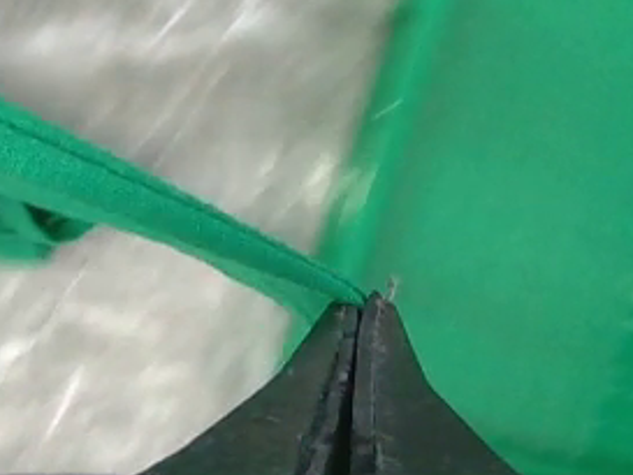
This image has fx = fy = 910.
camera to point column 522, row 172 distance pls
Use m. 0.42
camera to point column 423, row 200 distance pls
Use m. 0.41
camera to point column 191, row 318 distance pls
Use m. 0.38
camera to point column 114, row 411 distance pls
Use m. 0.38
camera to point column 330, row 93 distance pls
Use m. 0.39
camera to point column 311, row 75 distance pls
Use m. 0.38
